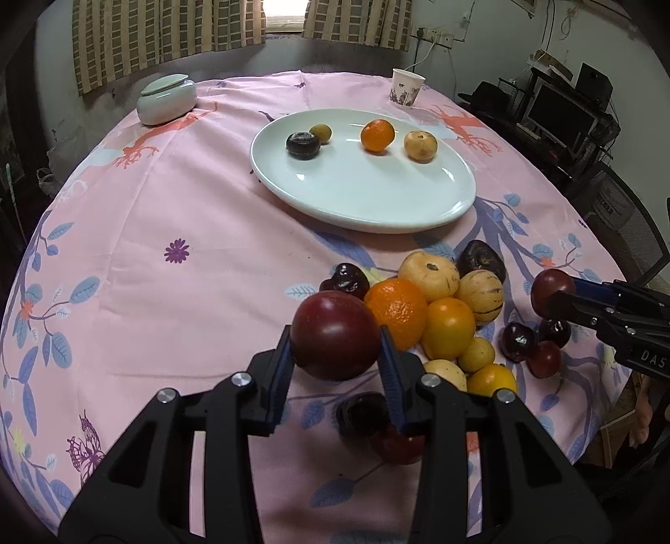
Would it be a mistake to say the dark red plum is farther from the camera than the paper cup? yes
Moving rightward in the image from the pale lidded jar, is the gripper heading toward or away from the dark red plum? toward
Pushing a blind up over this picture from the bottom, which disappears first: the dark red plum or the pale lidded jar? the dark red plum
In top-left-origin pixel coordinates, would checking whether the y of the paper cup is below the y of the dark red plum numerically return true? yes
Seen from the reverse side of a transparent slide of this photo, which side of the dark red plum is the pale lidded jar on: left or right? right
With equal real widths, which would appear wider in the image: the dark red plum or the pale lidded jar? the dark red plum
